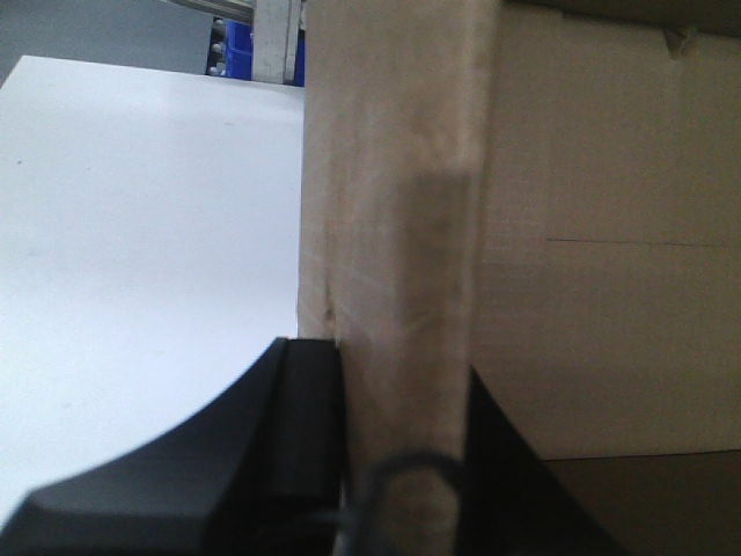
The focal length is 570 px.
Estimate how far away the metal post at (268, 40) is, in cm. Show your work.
Actual span ≈ 5.5 cm
Opposite edges: (253, 40), (296, 42)
Span in the image = √((296 - 253)² + (42 - 40)²) = 43 px
Distance from the camera = focal length × actual span / span in the image = 570 × 5.5 / 43 = 72.9 cm
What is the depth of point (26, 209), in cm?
56.3
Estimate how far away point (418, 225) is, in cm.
7.3
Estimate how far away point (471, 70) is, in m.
0.066
